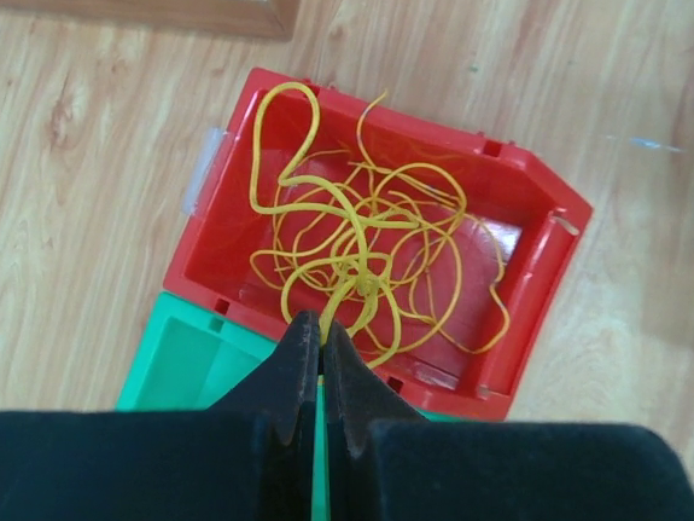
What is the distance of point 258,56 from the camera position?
0.340 meters

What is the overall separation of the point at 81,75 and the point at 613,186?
14.11 inches

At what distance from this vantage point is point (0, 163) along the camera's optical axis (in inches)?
14.69

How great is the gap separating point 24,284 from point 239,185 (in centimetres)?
20.6

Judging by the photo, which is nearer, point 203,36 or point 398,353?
point 398,353

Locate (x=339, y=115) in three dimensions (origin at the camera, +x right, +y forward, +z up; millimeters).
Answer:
(-4, 248, 69)

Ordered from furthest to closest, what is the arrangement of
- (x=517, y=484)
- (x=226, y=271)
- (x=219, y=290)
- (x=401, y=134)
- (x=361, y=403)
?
(x=226, y=271) > (x=219, y=290) > (x=401, y=134) > (x=361, y=403) > (x=517, y=484)

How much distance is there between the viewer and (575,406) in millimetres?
289

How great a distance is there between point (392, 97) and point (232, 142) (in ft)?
0.381

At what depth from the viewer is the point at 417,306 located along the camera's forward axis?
1.001ft

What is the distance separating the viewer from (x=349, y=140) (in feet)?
0.900

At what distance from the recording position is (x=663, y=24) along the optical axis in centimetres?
29.5

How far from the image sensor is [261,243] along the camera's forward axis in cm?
31.8

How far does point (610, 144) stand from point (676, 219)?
0.175 feet

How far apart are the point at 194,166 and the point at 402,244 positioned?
148 mm

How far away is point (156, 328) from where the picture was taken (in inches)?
10.02

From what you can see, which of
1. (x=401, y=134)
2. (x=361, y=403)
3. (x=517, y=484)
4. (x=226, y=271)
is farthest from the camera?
(x=226, y=271)

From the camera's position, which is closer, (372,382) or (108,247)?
(372,382)

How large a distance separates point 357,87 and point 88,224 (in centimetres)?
20.7

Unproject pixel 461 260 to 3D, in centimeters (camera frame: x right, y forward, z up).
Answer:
(6.6, 30.4, 0.0)

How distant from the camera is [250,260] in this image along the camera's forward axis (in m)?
0.307

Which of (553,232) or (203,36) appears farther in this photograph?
(203,36)

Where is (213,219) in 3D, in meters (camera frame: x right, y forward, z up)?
(-0.067, 0.257, 0.020)
